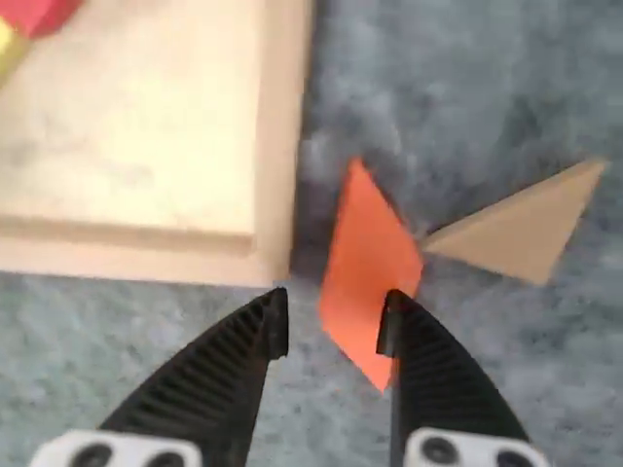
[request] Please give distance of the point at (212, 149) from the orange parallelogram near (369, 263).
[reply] Around 5.1 centimeters.
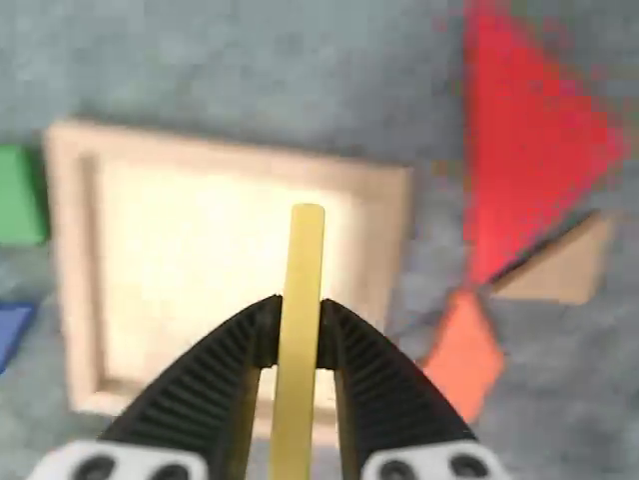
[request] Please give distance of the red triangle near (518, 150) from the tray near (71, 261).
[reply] Around 16.7 centimeters.
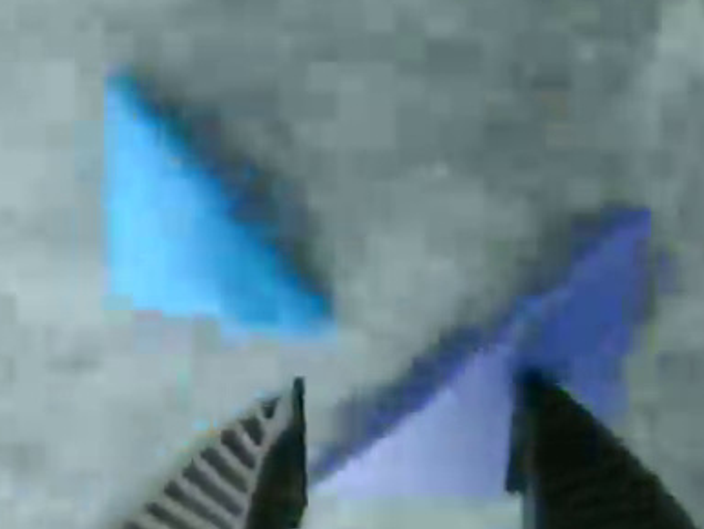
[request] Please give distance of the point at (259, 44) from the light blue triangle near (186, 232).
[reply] Around 3.0 centimeters.
